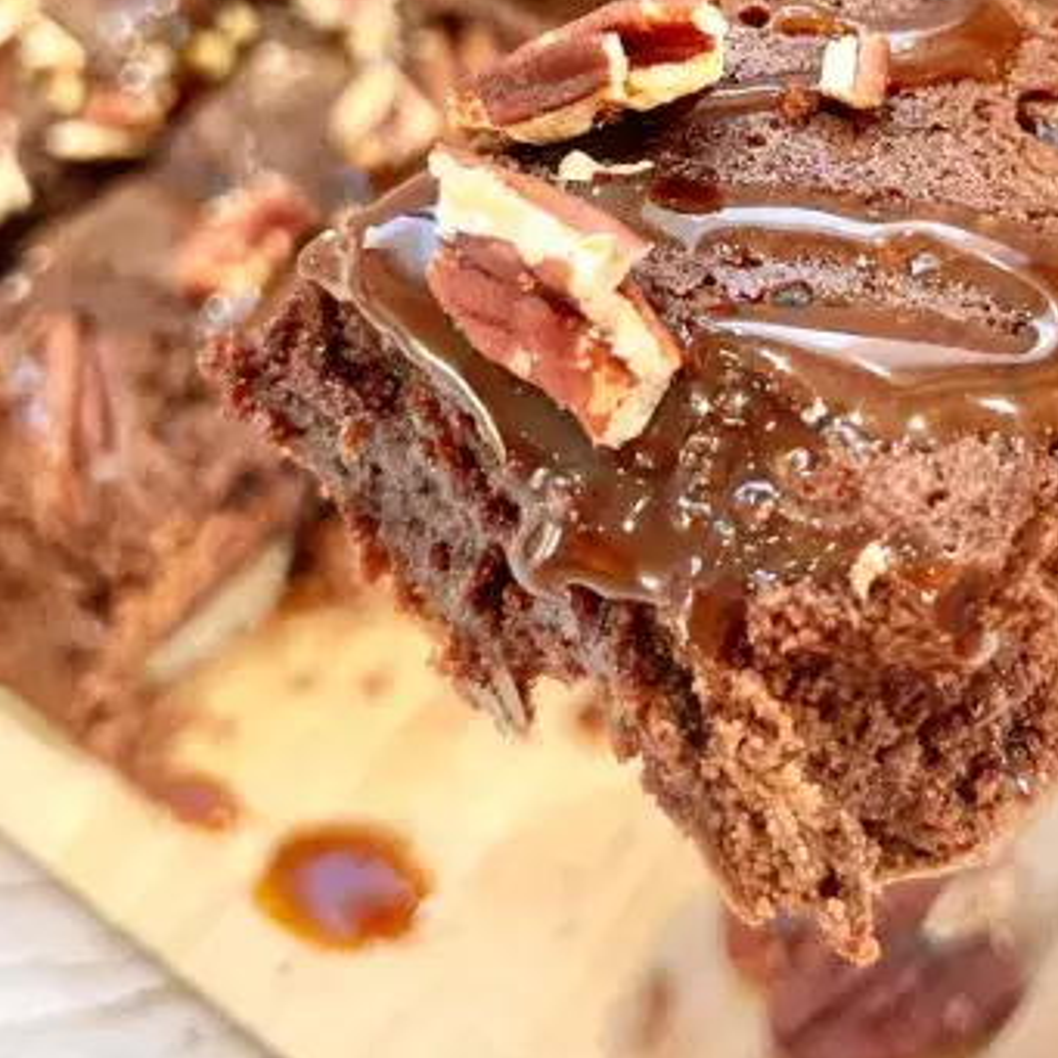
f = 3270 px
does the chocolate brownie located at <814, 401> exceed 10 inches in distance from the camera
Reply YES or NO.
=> NO
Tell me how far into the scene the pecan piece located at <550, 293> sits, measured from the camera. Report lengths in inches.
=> 6.9 inches
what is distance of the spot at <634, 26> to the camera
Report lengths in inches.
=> 7.5 inches
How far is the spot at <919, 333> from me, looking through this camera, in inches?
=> 7.1 inches
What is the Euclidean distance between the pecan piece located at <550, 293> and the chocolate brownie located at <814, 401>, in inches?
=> 0.6 inches
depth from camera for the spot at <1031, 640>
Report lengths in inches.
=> 7.2 inches
